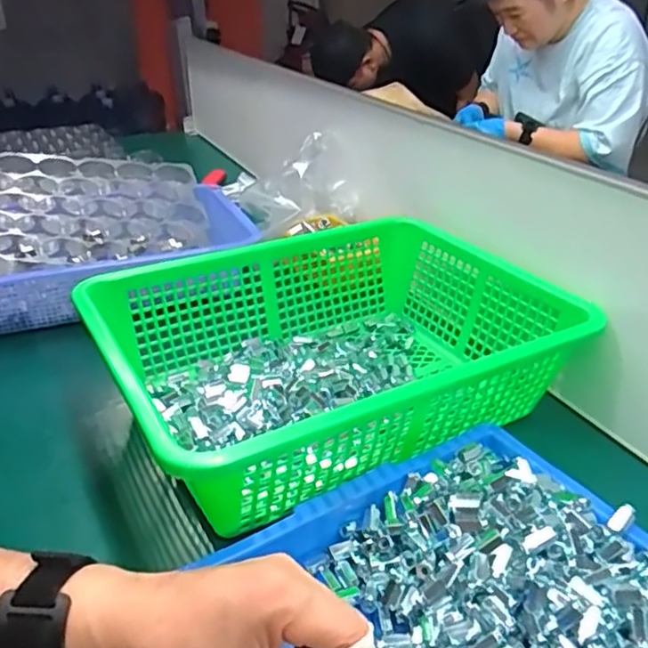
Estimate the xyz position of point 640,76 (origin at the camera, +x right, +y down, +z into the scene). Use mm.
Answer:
(653, -512, 1325)

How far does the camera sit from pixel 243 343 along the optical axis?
68.6cm

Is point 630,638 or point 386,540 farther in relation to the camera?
point 386,540

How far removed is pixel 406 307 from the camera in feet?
2.47

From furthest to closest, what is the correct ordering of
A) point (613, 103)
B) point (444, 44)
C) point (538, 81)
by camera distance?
1. point (444, 44)
2. point (538, 81)
3. point (613, 103)

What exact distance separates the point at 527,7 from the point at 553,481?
3.884 ft

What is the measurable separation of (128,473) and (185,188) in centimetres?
49.2

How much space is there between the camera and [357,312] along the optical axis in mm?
753

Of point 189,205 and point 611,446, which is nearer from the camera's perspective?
point 611,446

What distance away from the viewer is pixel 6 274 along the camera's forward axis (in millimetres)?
680

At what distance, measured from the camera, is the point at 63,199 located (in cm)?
84.4

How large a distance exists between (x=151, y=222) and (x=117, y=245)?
0.307 feet

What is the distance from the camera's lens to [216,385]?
0.61 meters

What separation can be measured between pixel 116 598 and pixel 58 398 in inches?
13.50

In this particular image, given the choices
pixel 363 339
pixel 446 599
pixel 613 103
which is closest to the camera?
pixel 446 599

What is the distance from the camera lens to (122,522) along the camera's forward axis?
1.757ft

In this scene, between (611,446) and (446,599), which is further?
(611,446)

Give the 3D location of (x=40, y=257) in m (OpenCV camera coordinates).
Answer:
(-0.321, -0.075, 0.727)

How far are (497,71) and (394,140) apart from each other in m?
0.93

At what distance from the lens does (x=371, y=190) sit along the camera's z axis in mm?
914

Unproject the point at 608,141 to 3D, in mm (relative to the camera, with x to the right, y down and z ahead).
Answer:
(597, -382, 1348)

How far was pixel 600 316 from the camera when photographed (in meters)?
0.54

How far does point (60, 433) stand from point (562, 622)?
0.44 meters
